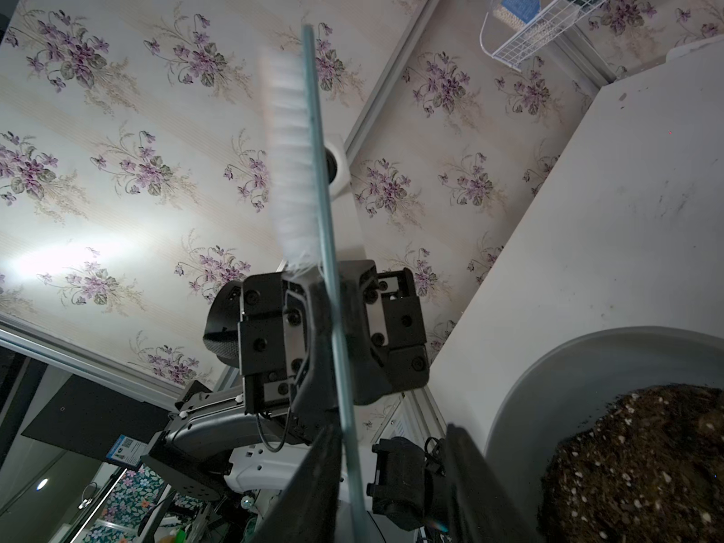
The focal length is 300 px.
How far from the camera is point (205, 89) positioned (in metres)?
0.579

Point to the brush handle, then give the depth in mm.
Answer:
(346, 423), 99 mm

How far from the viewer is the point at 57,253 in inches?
24.04

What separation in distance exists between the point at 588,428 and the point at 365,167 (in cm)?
54.7

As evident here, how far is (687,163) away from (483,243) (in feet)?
1.228

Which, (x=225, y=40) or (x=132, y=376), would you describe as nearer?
(x=225, y=40)

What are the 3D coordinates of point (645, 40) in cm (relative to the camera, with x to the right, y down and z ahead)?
(52.5, -39.8, 52.2)

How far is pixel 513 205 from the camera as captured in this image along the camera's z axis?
0.681m

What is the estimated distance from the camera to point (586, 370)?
214mm

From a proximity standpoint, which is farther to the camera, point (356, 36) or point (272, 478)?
point (356, 36)

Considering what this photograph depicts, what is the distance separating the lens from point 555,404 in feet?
0.759

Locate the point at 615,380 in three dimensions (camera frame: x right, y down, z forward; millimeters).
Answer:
(188, 75, 212)

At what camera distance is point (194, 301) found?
0.655m

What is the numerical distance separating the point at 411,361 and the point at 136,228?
2.166ft

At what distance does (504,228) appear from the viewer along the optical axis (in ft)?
2.273

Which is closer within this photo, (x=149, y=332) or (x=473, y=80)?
(x=473, y=80)

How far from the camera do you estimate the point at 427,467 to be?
0.421 meters

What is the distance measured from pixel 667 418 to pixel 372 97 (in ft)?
1.955
